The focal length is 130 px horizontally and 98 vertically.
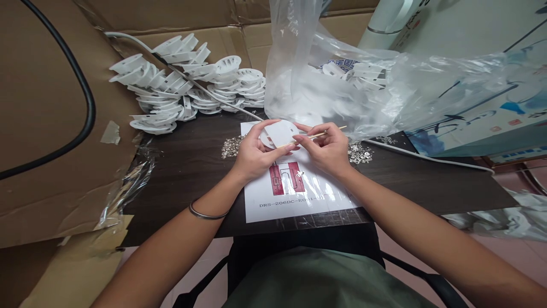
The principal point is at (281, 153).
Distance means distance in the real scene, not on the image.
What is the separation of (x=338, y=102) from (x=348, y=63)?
0.141 metres

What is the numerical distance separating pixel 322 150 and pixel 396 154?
0.205 metres

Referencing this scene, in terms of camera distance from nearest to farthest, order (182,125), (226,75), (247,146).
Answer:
(247,146) → (226,75) → (182,125)

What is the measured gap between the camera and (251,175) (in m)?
0.215

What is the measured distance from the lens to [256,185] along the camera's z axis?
0.263m

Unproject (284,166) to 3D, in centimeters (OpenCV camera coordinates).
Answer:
(0.7, 3.7, 28.2)

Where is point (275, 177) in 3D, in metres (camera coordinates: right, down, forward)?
(-0.010, 0.063, 0.270)

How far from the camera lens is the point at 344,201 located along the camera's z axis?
24.4 cm

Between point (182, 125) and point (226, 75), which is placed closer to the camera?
point (226, 75)

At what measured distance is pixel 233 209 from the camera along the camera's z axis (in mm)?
243

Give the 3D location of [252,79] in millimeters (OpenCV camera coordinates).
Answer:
(-68, -235, 319)

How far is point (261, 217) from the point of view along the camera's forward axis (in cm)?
23.3

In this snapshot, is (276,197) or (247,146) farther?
(276,197)

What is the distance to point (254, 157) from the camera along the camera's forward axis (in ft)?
0.673

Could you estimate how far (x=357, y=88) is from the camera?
1.086 feet

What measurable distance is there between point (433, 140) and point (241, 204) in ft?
1.325

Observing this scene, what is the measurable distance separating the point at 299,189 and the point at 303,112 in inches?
9.47

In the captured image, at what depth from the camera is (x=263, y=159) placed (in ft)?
0.672

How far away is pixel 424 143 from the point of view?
0.282 metres

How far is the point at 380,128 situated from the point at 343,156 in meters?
0.120

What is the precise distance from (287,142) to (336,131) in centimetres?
8.1

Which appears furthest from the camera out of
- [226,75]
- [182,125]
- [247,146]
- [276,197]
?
[182,125]
